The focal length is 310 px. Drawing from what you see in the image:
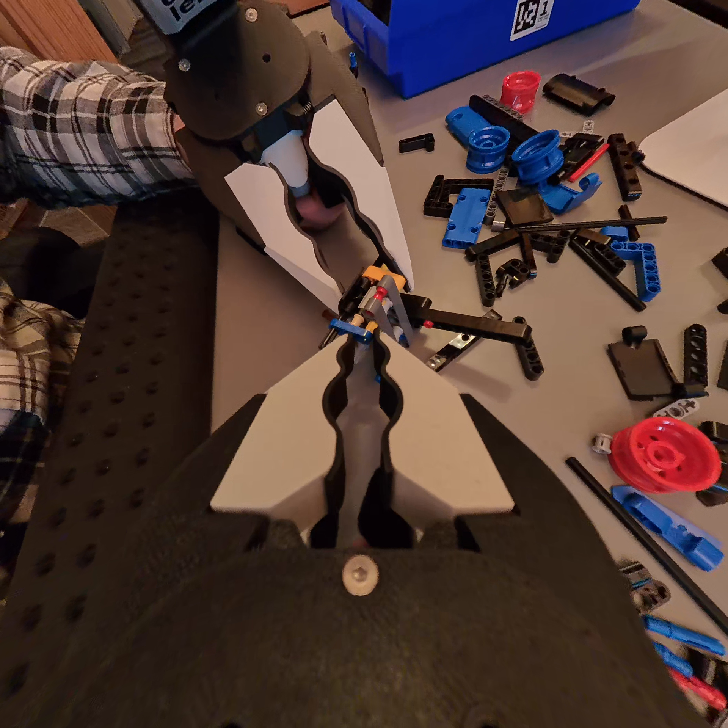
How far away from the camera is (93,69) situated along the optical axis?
0.824 feet

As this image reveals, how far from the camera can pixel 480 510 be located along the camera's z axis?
63 millimetres

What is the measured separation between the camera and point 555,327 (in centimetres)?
18.5

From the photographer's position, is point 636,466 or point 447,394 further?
point 636,466

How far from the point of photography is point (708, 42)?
0.916 ft

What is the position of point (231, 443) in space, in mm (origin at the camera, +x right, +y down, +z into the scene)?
(-33, 20, 77)

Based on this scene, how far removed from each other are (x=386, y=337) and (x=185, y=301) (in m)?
0.177

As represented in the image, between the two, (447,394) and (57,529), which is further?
(57,529)

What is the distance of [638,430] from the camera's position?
0.135 metres

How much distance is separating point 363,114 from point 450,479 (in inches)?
6.94

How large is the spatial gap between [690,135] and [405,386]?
32.0 cm

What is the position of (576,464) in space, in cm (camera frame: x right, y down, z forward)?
(10.2, 4.9, 14.7)

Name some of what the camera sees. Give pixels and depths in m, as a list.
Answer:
- assembly (378, 303): 0.150 m
- blue bin (453, 39): 0.293 m

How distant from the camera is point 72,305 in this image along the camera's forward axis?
17.42 inches

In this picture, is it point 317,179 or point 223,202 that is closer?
point 223,202

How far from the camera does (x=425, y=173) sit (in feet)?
0.883

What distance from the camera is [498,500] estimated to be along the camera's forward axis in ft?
0.214

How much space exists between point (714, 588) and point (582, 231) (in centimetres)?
19.7
